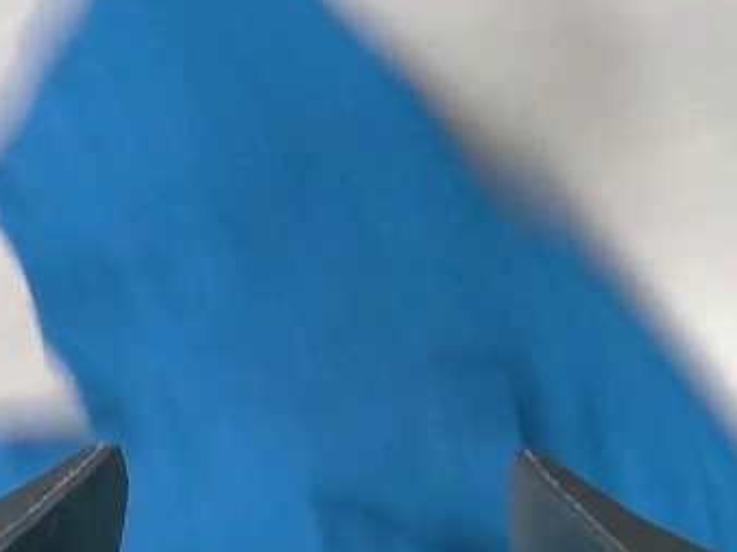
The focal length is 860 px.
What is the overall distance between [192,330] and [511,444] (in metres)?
0.127

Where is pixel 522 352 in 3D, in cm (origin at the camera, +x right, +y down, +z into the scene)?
(4.9, 2.5, 27.5)

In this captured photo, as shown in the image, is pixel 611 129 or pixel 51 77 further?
pixel 51 77

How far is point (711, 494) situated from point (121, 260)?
227 mm

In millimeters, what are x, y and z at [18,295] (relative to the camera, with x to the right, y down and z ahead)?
(-151, 9, 361)

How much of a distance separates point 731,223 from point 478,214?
7.3 cm

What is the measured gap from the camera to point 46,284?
0.352 m

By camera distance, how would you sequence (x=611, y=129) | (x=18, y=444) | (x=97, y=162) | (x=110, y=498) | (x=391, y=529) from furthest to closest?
1. (x=18, y=444)
2. (x=97, y=162)
3. (x=391, y=529)
4. (x=611, y=129)
5. (x=110, y=498)

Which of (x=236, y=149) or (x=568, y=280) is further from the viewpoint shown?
(x=236, y=149)

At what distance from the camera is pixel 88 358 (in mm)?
349

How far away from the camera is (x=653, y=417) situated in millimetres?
263

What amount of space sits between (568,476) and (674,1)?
0.169m

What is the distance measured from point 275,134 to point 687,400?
0.523ft

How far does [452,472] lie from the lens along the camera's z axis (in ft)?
0.947

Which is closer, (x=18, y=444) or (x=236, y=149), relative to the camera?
(x=236, y=149)

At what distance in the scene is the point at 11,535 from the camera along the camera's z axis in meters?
0.093

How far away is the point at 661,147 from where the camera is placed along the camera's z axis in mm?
253

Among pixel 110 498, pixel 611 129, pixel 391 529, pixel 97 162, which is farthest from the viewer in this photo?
pixel 97 162

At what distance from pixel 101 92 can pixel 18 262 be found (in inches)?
3.33

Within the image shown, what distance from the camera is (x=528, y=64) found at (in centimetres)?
26.4

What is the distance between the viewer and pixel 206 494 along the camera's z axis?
1.086 ft

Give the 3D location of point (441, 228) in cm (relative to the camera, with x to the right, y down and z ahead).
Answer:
(2.3, -1.5, 28.0)

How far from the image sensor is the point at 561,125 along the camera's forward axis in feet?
0.862
